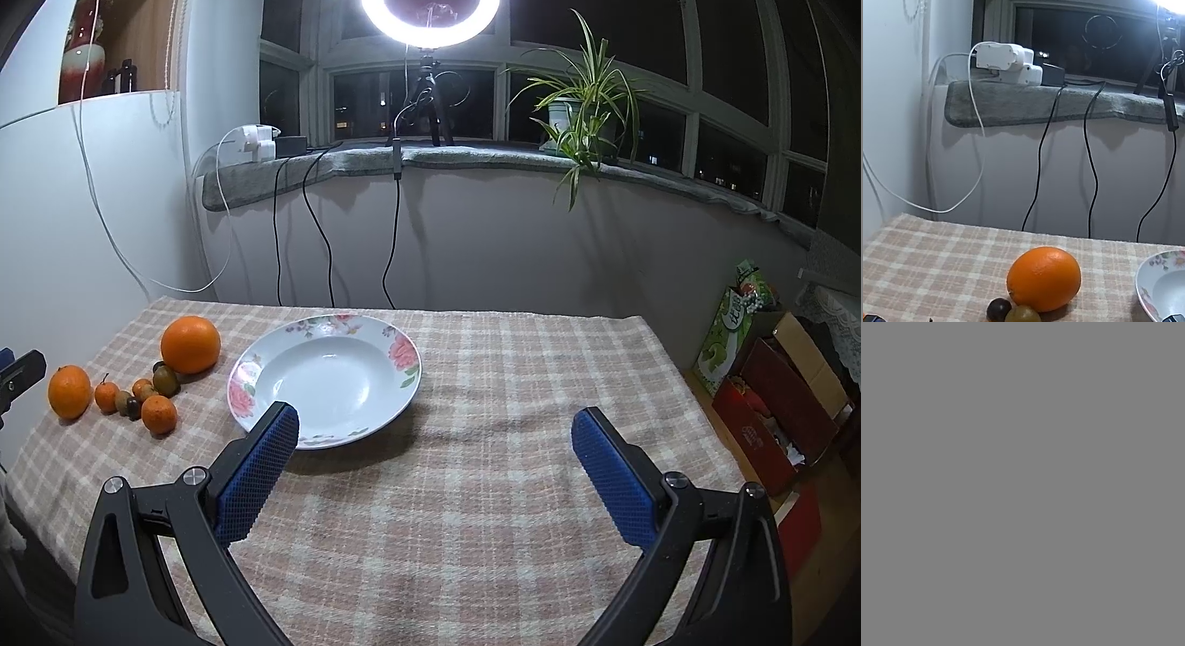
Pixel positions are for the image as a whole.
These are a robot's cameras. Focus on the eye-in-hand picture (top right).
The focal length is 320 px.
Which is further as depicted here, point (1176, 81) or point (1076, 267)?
point (1176, 81)

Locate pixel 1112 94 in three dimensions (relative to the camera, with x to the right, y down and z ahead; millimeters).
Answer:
(160, -126, 565)

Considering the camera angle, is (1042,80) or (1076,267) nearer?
(1076,267)

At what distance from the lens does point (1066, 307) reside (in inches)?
12.01

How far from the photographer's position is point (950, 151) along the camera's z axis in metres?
0.626

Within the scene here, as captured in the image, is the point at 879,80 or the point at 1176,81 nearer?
the point at 879,80

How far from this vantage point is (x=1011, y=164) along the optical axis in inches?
24.43

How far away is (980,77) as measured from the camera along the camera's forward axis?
67.0 cm

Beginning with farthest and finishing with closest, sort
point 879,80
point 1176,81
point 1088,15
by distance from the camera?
point 1088,15 → point 1176,81 → point 879,80

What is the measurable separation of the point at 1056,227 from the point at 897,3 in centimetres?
52.0

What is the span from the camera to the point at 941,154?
24.78 inches

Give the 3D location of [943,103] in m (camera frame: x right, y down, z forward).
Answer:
(-0.153, -0.115, 0.597)

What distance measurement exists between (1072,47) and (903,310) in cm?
126.4

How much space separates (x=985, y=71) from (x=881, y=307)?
1.658 ft

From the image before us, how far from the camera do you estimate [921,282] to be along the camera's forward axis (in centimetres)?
33.1

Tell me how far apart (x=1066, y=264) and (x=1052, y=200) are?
338 mm

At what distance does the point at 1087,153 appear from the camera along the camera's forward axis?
0.600 metres

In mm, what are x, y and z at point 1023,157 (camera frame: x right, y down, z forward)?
(-1, -6, 615)

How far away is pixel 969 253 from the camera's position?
0.392 meters

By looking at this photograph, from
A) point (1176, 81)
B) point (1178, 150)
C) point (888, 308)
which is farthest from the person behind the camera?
point (1176, 81)

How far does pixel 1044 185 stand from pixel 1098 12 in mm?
965

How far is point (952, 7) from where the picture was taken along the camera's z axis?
0.662m

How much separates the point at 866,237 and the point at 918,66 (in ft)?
1.056
